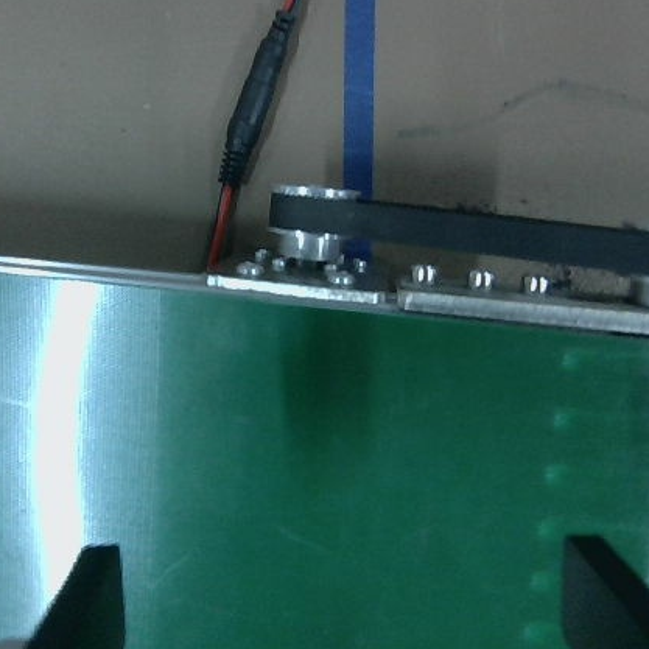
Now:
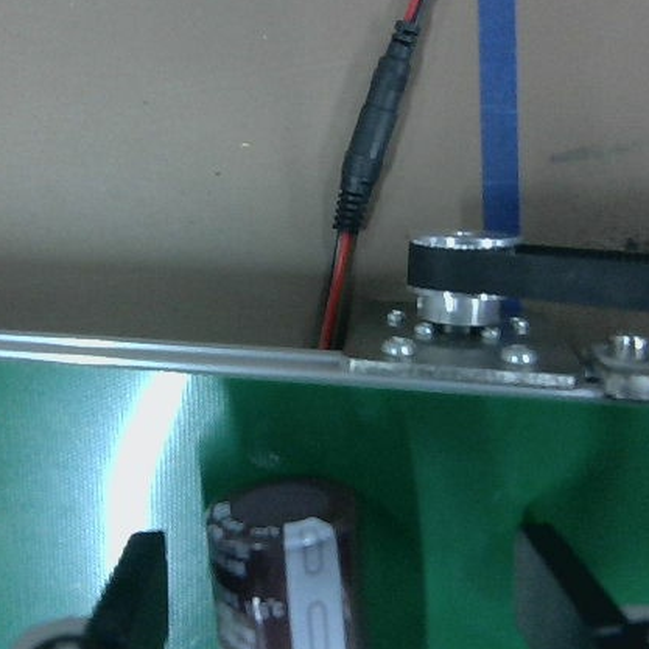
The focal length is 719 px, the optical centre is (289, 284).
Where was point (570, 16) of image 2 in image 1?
[418, 16]
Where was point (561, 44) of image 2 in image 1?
[410, 39]
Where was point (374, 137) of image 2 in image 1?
[254, 106]
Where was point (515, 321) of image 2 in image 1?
[357, 261]
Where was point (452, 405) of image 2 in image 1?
[285, 313]
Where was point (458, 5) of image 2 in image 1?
[329, 0]
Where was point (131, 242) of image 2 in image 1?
[45, 185]
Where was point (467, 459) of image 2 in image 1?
[296, 357]
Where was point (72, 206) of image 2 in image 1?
out of view
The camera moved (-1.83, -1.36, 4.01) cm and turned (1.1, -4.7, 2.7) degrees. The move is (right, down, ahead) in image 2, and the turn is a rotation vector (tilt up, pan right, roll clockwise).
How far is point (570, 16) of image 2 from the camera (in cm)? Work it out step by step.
Same point in image 1: (418, 16)
Lens distortion: small
With the camera's turn undone = (418, 16) rotated by (-1.1, 4.7, -2.7) degrees = (466, 20)
Shift in x = 466 − 570 = -104 px
Pixels from centre = 466 − 289 = 177 px
Depth = (focal length × move right − pixels from centre × move ahead) ÷ shift = (719 × (-1.83) − 177 × 4.01) ÷ (-104) = (-1315.77 − 709.77) ÷ (-104) = -2025.54 ÷ (-104) = 19.5 cm
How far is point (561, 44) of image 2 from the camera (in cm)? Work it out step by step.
Same point in image 1: (410, 39)
Lens distortion: small
With the camera's turn undone = (410, 39) rotated by (-1.1, 4.7, -2.7) degrees = (459, 44)
Shift in x = 459 − 561 = -102 px
Pixels from centre = 459 − 289 = 170 px
Depth = (focal length × move right − pixels from centre × move ahead) ÷ shift = (719 × (-1.83) − 170 × 4.01) ÷ (-102) = (-1315.77 − 681.7) ÷ (-102) = -1997.47 ÷ (-102) = 19.6 cm
